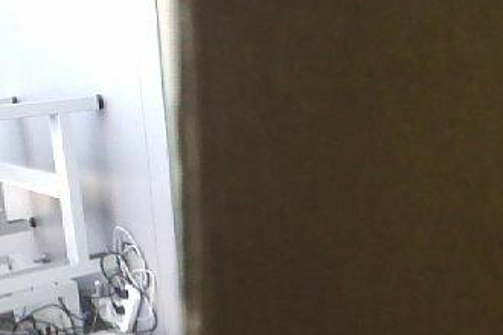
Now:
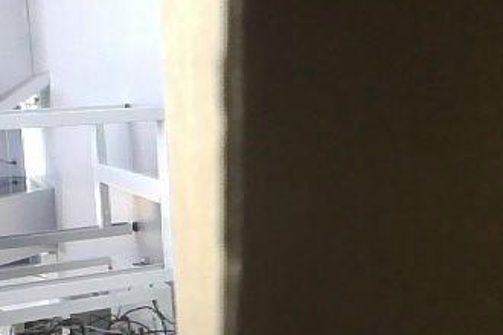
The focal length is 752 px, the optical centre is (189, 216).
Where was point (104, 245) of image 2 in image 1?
[0, 244]
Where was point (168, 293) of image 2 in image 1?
[75, 289]
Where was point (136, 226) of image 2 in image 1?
[34, 221]
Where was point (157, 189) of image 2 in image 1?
[55, 184]
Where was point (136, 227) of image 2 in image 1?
[34, 223]
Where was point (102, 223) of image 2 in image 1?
out of view
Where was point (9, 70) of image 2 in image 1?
out of view
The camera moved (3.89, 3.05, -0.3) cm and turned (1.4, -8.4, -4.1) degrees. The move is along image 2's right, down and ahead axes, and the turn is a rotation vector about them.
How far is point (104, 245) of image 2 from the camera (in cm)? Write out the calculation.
In image 1: (0, 244)
Lens distortion: small
With the camera's turn undone = (0, 244) rotated by (-1.4, 8.4, 4.1) degrees = (112, 252)
Parallax in x = 112 - 104 = 8 px, too small to triangulate
Depth: about 343.3 cm
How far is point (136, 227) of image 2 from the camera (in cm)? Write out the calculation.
In image 1: (34, 223)
Lens distortion: small
With the camera's turn undone = (34, 223) rotated by (-1.4, 8.4, 4.1) degrees = (145, 234)
Parallax in x = 145 - 136 = 9 px, too small to triangulate
Depth: about 323.0 cm
